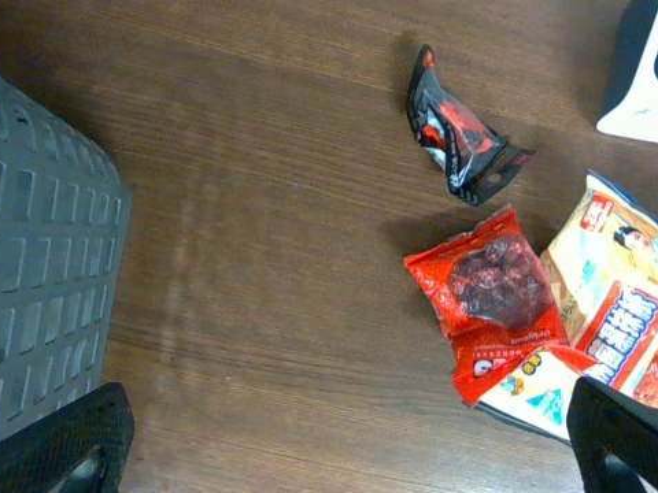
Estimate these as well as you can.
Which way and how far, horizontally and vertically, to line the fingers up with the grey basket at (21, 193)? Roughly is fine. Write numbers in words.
sixteen centimetres to the left, zero centimetres up
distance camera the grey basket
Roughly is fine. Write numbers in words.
twenty-two centimetres
